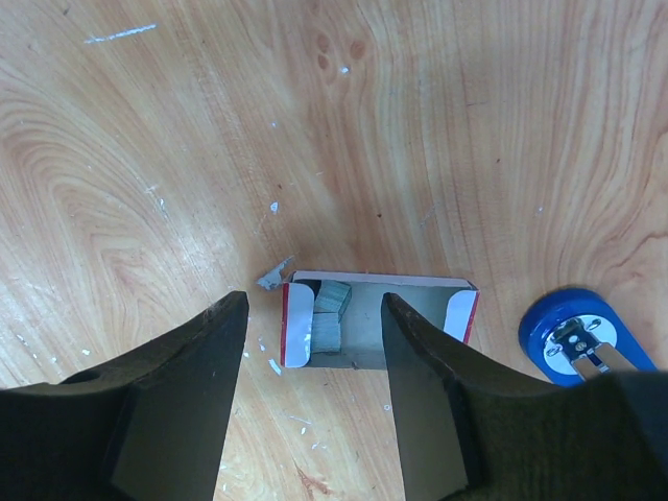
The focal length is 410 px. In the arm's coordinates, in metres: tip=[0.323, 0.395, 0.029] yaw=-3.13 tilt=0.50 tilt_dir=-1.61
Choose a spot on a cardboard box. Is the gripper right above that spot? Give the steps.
Cardboard box: at (446, 302)
Where the gripper would land: (313, 301)
Error right in the picture: about 0.050 m
Error up in the picture: about -0.003 m
Picture right, in the arm's axes = (cos(yaw), sin(yaw)) = (cos(-3.13), sin(-3.13)) = (-1.000, -0.012)
Picture up, in the arm's axes = (-sin(yaw), cos(yaw)) = (0.012, -1.000)
Move = error right * picture right + error up * picture up = 0.050 * (-1.000, -0.012) + (-0.003) * (0.012, -1.000) = (-0.050, 0.002) m
Goal = tip + move = (0.323, 0.395) + (-0.050, 0.002) = (0.273, 0.397) m
Distance to move = sqrt((-0.050)^2 + 0.002^2) = 0.050 m
Lined up (within 0.02 m)? 0.050 >= 0.02, so no
